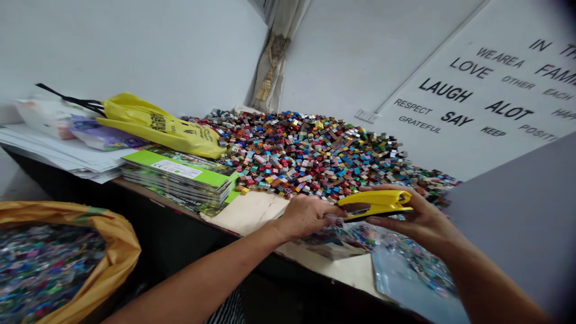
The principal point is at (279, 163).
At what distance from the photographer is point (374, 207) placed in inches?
8.59

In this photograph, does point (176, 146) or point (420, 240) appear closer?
point (420, 240)

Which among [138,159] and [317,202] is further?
[138,159]

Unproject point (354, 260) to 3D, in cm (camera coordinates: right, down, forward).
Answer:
(20.4, 35.1, 39.1)

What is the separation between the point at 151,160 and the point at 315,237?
0.486 metres

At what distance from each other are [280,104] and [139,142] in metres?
1.106

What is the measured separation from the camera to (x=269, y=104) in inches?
49.50

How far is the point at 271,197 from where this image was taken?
19.53 inches

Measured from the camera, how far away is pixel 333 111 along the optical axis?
3.958 feet

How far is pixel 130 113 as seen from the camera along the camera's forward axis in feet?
1.323

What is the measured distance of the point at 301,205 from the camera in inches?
10.11

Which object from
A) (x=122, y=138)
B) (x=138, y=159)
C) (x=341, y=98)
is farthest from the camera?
(x=341, y=98)

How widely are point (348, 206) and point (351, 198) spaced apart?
0.103ft

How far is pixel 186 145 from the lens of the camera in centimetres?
44.8

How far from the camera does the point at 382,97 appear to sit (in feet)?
3.486

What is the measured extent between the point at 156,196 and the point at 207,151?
8.59 inches

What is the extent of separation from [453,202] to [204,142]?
3.383 ft

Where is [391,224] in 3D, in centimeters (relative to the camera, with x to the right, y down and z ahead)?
(15.6, 11.2, 19.9)

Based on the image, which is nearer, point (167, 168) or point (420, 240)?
point (420, 240)

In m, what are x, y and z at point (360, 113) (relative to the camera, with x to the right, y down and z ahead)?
(0.660, -0.538, 1.163)

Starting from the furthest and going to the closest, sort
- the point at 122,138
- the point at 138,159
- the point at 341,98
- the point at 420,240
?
the point at 341,98 → the point at 122,138 → the point at 138,159 → the point at 420,240

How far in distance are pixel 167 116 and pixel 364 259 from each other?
0.867 meters

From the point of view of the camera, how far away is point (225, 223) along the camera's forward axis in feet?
1.150
